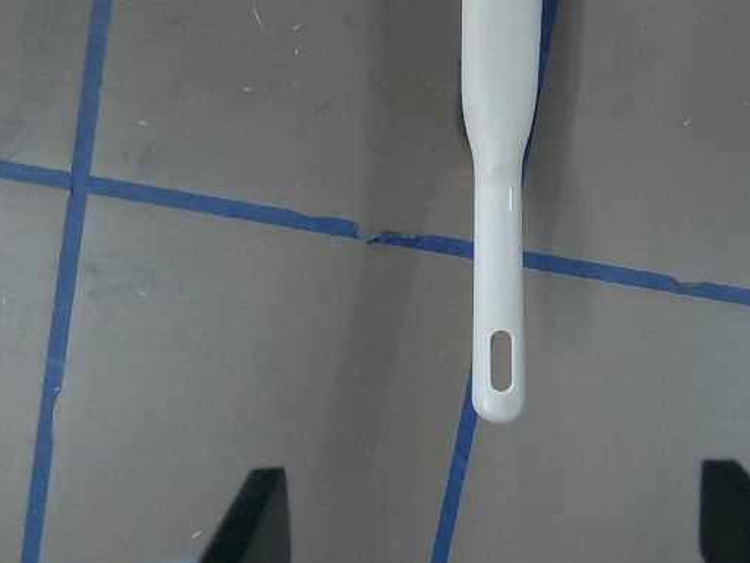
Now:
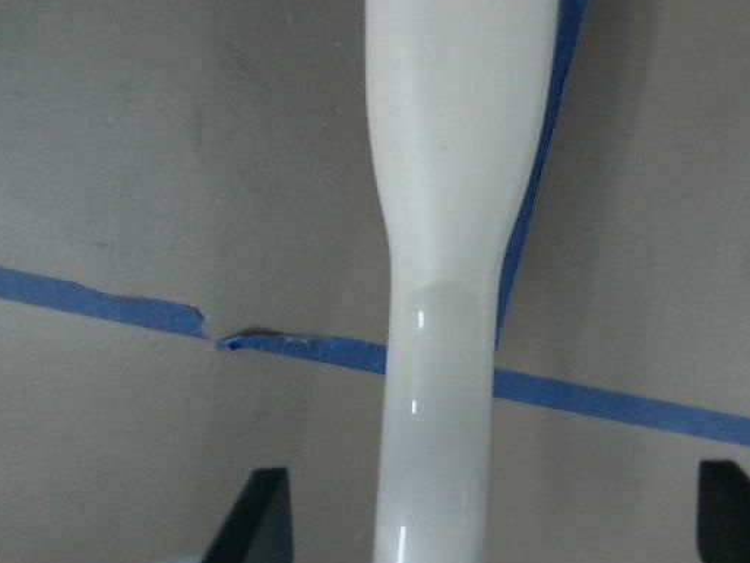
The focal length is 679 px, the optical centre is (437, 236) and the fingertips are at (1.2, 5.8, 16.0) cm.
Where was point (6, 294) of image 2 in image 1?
[256, 217]
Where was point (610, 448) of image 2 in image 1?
[575, 293]
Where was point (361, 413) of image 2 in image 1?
[441, 280]
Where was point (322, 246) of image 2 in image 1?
[421, 186]
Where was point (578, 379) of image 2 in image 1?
[555, 253]
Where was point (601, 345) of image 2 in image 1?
[567, 232]
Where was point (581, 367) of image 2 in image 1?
[556, 247]
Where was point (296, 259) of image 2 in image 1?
[408, 190]
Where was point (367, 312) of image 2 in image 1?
[444, 220]
